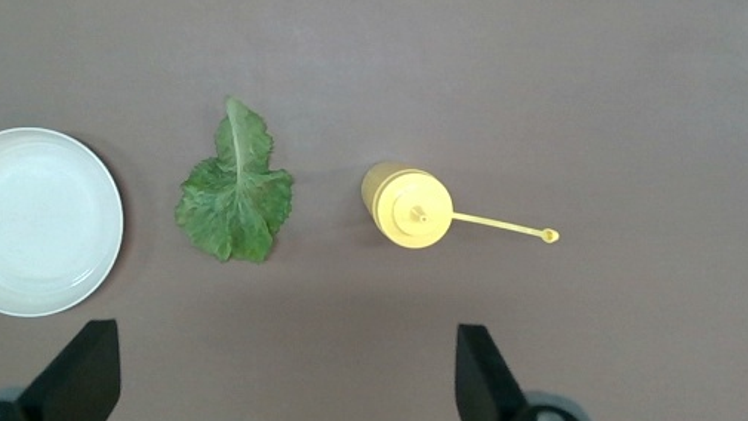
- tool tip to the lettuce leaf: 44.9 cm
